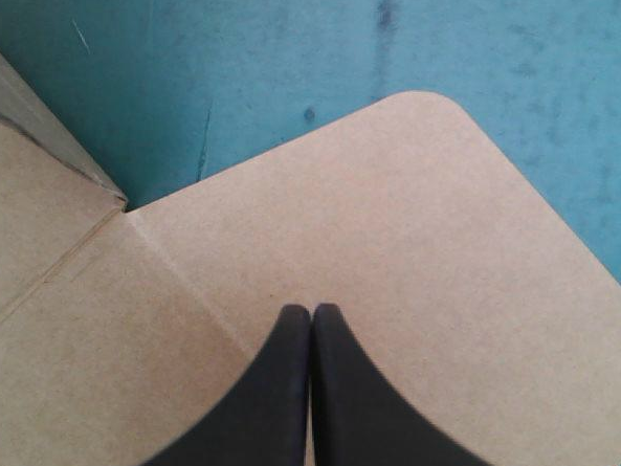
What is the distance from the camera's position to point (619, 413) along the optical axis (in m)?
0.164

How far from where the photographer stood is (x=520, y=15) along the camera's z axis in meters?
0.151

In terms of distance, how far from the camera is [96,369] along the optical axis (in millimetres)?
171

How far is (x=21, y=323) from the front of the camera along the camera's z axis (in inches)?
6.69

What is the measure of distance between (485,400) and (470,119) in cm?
8.7

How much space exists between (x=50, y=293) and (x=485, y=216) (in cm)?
14.0

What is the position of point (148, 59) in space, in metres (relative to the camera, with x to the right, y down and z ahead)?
(-0.051, -0.054, 0.159)

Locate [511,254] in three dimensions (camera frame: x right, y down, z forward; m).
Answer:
(0.061, 0.007, 0.160)

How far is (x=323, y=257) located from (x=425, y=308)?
3.6cm

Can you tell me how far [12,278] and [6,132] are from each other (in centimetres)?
4.7

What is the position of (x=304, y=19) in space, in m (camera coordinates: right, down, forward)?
(-0.002, -0.065, 0.155)

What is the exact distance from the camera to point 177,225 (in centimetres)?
16.4

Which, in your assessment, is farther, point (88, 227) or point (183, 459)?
point (88, 227)

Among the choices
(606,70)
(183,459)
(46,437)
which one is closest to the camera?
(183,459)

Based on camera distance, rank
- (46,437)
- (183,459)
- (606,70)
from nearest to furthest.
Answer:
1. (183,459)
2. (606,70)
3. (46,437)

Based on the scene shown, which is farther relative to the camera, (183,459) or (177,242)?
(177,242)

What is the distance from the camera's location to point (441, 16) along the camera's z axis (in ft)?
0.500

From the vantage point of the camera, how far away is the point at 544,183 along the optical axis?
0.157m

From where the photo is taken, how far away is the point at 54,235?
16.6 cm

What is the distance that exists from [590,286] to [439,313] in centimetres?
4.5

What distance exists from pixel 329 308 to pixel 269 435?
0.049 m

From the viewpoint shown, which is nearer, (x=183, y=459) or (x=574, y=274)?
(x=183, y=459)

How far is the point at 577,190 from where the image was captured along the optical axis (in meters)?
0.157
